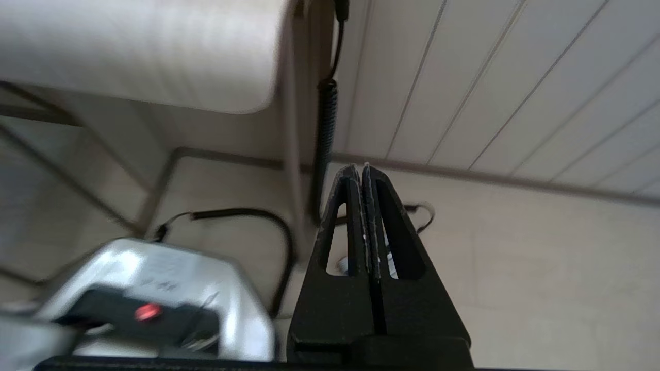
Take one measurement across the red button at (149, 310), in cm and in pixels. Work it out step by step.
True span ≈ 4.7 cm
Edge pixels: (135, 315), (160, 308)
Span in pixels = √((160 − 135)² + (315 − 308)²) = 26 px
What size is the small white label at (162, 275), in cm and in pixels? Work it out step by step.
True span ≈ 10.5 cm
Edge pixels: (156, 302), (169, 248)
Span in pixels = √((169 − 156)² + (302 − 248)²) = 56 px
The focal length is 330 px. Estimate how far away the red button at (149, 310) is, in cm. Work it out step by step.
Depth = focal length × true span / span in pixels = 330 × 4.7 / 26 = 59.7 cm
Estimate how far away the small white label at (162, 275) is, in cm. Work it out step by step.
Depth = focal length × true span / span in pixels = 330 × 10.5 / 56 = 61.9 cm
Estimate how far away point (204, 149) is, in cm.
101.1
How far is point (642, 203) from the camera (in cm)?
95.7
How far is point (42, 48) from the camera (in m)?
0.225
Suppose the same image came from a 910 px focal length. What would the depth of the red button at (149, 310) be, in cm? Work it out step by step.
Depth = focal length × true span / span in pixels = 910 × 4.7 / 26 = 164.5 cm
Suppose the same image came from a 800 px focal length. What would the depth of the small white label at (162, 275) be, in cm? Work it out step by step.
Depth = focal length × true span / span in pixels = 800 × 10.5 / 56 = 150.0 cm
